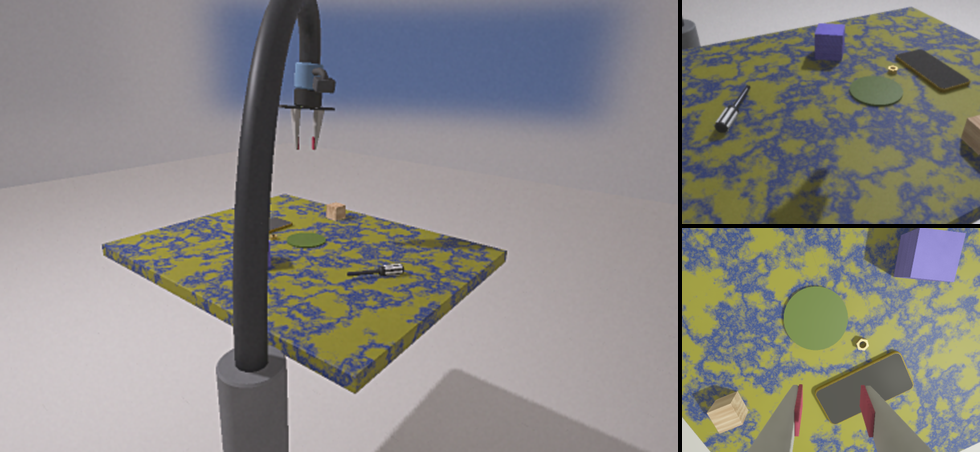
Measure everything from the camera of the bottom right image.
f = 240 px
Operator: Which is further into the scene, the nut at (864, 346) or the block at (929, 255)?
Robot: nut
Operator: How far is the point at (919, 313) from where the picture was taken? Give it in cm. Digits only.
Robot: 35.1
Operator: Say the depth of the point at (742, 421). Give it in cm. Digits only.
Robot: 33.1
